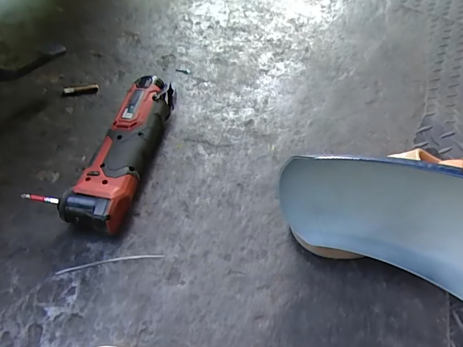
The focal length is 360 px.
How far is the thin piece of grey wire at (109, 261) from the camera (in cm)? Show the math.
Edge pixels: (55, 272), (164, 255)
Physical span ≈ 12.1 cm
Span in the image = √((164 - 55)² + (272 - 255)²) = 110 px
Depth = focal length × physical span / span in the image = 360 × 12.1 / 110 = 39.6 cm
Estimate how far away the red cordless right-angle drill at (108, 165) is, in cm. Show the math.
Edge pixels: (176, 99), (59, 216)
Physical span ≈ 21.4 cm
Span in the image = √((176 - 59)² + (216 - 99)²) = 165 px
Depth = focal length × physical span / span in the image = 360 × 21.4 / 165 = 46.7 cm
